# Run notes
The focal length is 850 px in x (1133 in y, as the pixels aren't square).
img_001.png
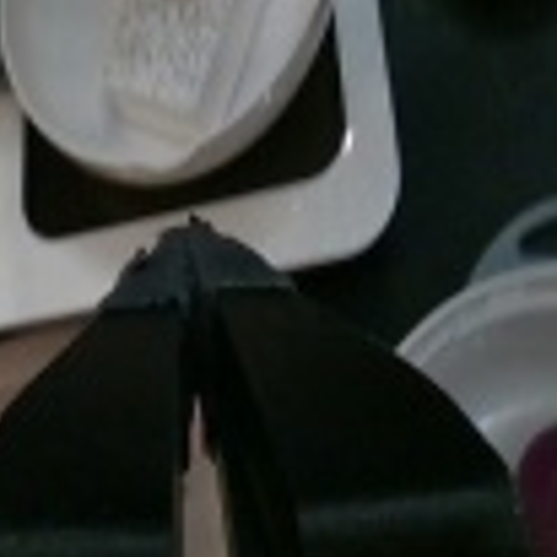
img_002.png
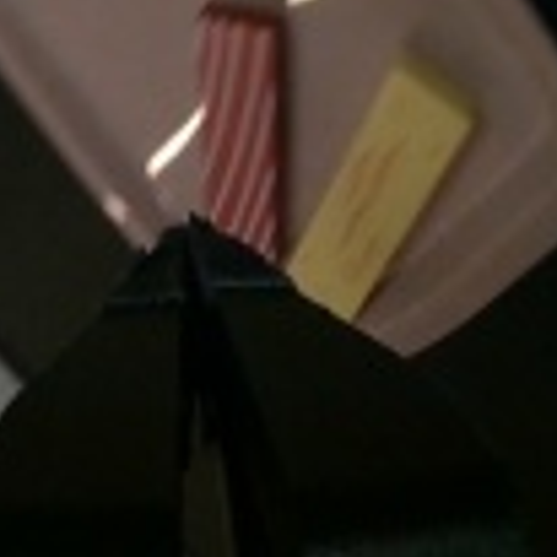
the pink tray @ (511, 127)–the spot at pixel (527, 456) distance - 9.5 cm.
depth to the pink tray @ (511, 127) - 25.1 cm.
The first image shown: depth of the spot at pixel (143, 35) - 24.7 cm.
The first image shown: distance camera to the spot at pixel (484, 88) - 28.5 cm.
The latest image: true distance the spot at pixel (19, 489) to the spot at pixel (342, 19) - 19.3 cm.
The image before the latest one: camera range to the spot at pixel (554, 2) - 28.9 cm.
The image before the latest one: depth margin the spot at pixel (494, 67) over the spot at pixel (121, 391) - 19.5 cm.
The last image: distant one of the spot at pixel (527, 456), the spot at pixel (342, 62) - The spot at pixel (527, 456).
